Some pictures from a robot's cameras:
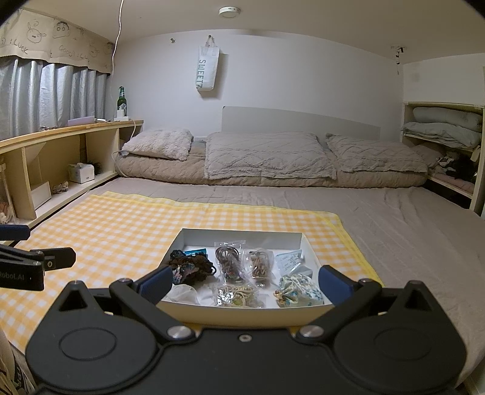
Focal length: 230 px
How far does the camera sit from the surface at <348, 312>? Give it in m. 0.063 m
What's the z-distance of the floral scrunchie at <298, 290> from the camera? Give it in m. 0.370 m
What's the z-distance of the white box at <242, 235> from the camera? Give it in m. 0.580 m
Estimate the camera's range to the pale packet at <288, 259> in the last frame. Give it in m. 0.512 m
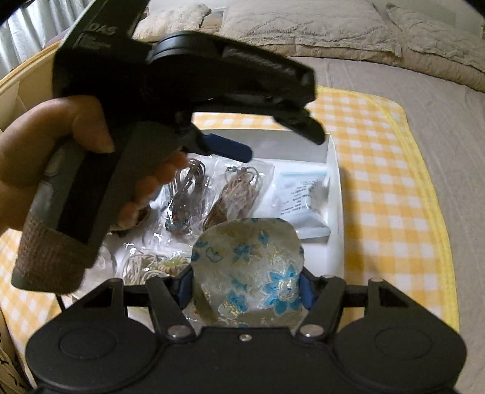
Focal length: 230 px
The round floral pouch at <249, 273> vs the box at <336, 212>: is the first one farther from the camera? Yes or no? No
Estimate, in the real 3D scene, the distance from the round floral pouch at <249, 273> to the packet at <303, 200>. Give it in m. 0.153 m
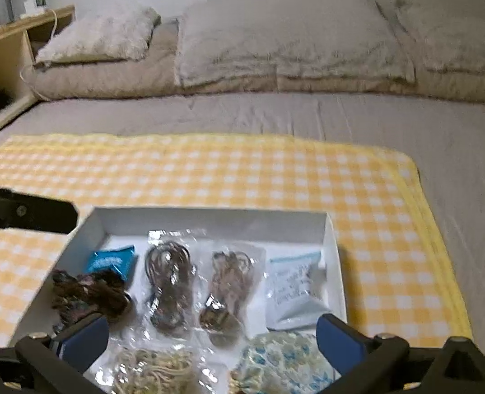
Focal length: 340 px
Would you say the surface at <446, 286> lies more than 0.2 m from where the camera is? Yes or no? Yes
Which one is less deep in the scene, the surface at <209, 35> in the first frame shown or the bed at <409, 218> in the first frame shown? The bed at <409, 218> in the first frame shown
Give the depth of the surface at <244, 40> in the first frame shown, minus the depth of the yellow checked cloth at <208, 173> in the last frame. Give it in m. 0.604 m
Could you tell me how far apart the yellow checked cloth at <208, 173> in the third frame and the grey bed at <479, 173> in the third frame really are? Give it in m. 0.545 m
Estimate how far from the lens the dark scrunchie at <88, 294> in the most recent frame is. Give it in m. 0.303 m
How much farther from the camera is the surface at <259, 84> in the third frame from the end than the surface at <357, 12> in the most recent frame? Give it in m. 0.371 m
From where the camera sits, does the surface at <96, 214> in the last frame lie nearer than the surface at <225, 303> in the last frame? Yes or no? No
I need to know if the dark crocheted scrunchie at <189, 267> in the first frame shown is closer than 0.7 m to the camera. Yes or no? Yes
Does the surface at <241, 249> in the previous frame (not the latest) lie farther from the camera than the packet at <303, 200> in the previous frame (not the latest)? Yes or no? No
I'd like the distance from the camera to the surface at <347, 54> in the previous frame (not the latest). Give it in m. 0.620 m
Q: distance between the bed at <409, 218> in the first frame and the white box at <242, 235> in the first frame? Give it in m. 0.736 m
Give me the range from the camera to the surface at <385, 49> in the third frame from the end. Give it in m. 1.070 m
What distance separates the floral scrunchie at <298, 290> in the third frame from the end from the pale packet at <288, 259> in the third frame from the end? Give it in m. 0.144 m
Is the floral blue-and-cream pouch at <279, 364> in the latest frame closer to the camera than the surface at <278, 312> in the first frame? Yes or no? Yes
